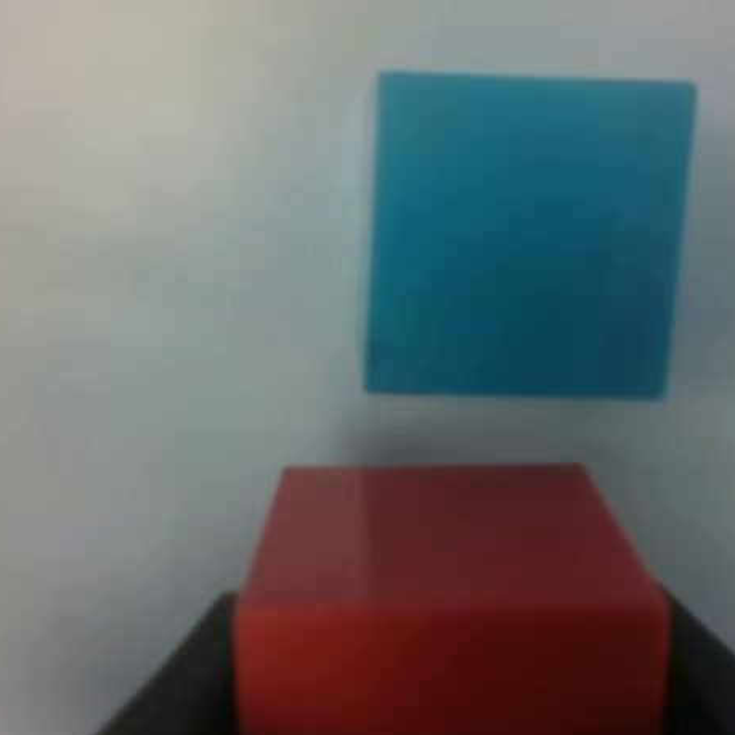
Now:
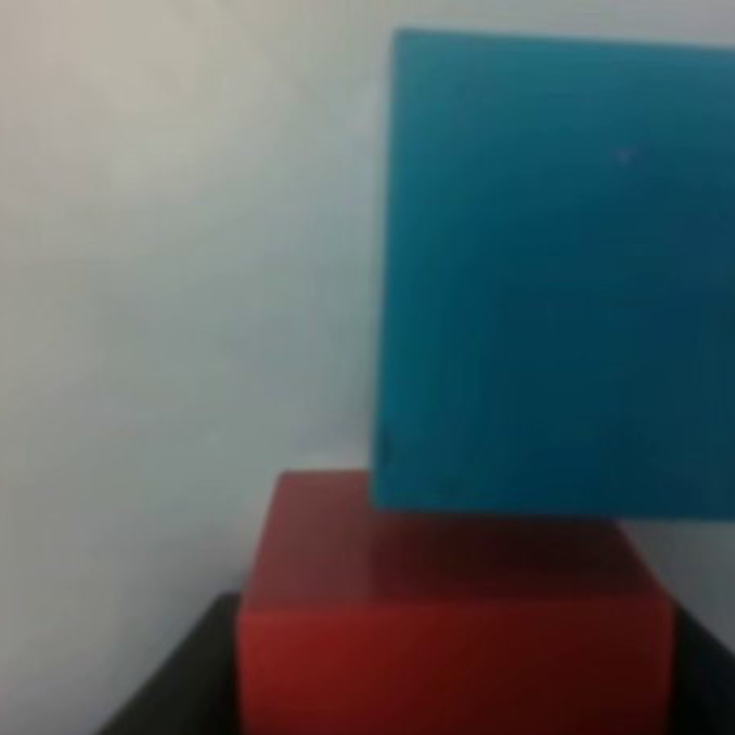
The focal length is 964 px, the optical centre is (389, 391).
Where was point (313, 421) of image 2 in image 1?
[318, 361]
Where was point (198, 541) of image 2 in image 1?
[232, 456]
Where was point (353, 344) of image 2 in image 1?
[347, 301]
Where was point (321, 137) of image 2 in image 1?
[319, 146]
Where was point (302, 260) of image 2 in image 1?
[307, 239]
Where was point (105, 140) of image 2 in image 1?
[159, 152]
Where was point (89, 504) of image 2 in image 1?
[149, 429]
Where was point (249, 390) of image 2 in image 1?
[269, 339]
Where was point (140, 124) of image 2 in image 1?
[185, 139]
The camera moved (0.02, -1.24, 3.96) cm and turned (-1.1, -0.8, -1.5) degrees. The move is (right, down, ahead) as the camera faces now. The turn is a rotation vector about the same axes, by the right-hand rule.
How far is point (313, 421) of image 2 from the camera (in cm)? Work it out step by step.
Same point in image 1: (318, 361)
Lens distortion: small
With the camera's turn undone = (318, 361) rotated by (1.1, 0.8, 1.5) degrees = (333, 341)
Shift in y = 341 - 421 = -80 px
Pixels from centre = 341 - 391 = -50 px
Depth = (focal length * move down - pixels from centre * move ahead) / shift = (964 * (-1.24) - (-50) * 3.96) / (-80) = (-1195.36 - (-198)) / (-80) = -997.36 / (-80) = 12.5 cm
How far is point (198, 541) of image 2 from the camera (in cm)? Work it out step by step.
Same point in image 1: (232, 456)
Lens distortion: small
With the camera's turn undone = (232, 456) rotated by (1.1, 0.8, 1.5) degrees = (245, 433)
Shift in y = 433 - 541 = -108 px
Pixels from centre = 433 - 391 = 42 px
Depth = (focal length * move down - pixels from centre * move ahead) / shift = (964 * (-1.24) - 42 * 3.96) / (-108) = (-1195.36 - 166.32) / (-108) = -1361.68 / (-108) = 12.6 cm
